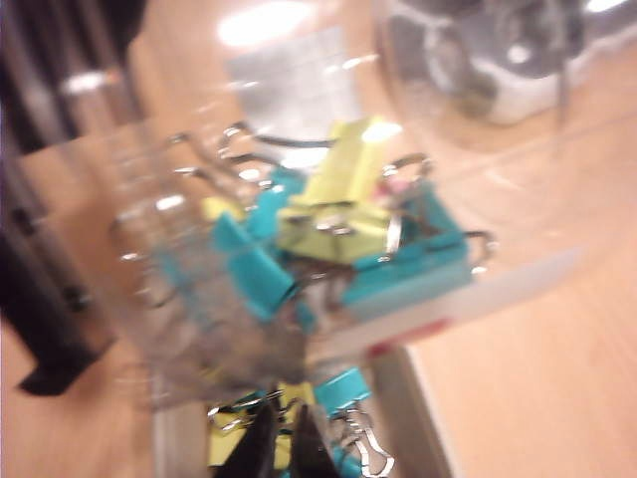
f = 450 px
Could you tell me how far apart the point at (519, 321) and the point at (8, 449) really are? Tell me briefly. About 0.277 meters apart.
please estimate depth for the point at (522, 166)
Tell me briefly. About 0.316 meters.
what depth is the point at (8, 449) at
Tell me briefly. Roughly 0.229 meters from the viewpoint.
Which is farther away in this picture, the point at (584, 36) or the point at (481, 430)? Tell me briefly. The point at (584, 36) sits farther back.
Looking at this photo, what's the depth of the point at (490, 441)? Tell me briefly. 0.220 meters from the camera.
Q: distance between the point at (584, 36) and the point at (481, 430)? Tell me briefly. I'd say 0.282 meters.
Along the viewing direction, how far away is the point at (342, 413)? Tell me briefly. It's 0.220 meters away.
